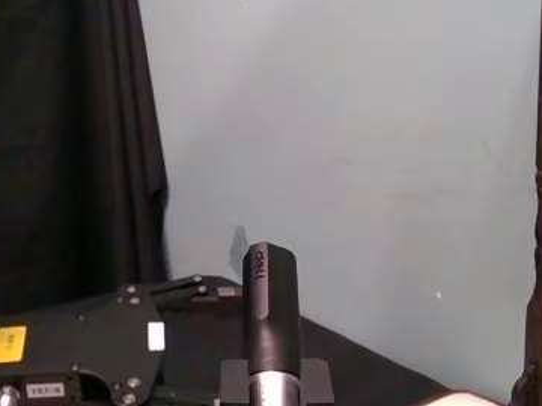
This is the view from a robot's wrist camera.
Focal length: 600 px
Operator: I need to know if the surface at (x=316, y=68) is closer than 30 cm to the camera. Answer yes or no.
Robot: No.
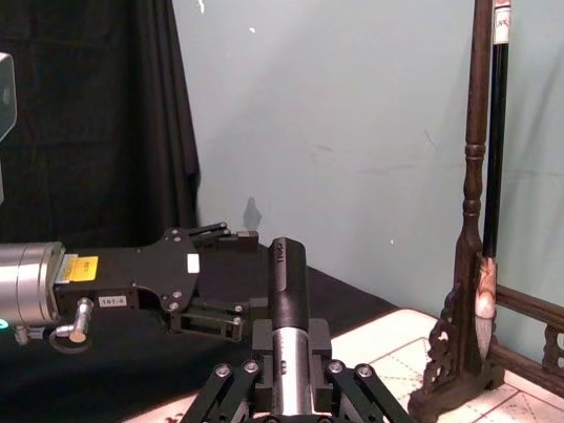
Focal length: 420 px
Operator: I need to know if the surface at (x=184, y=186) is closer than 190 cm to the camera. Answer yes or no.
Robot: Yes.
